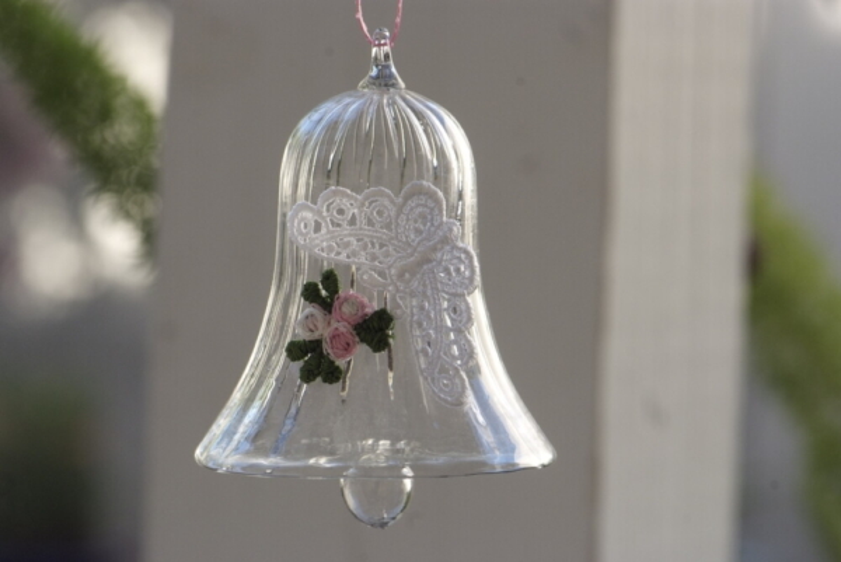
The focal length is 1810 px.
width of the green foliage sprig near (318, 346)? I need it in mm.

18

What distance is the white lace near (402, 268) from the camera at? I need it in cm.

32.6

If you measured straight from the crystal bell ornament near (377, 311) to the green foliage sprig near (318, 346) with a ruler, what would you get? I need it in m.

0.013

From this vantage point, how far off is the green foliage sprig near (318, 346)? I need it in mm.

324

